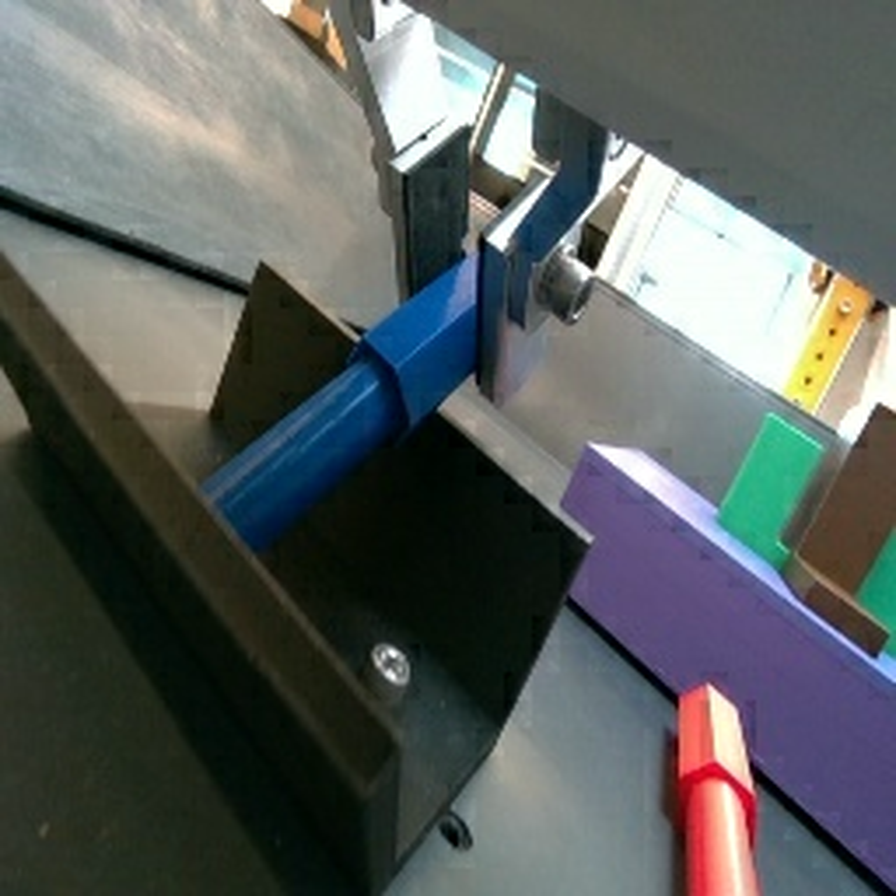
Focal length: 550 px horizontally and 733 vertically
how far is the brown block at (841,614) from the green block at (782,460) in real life About 0.090 m.
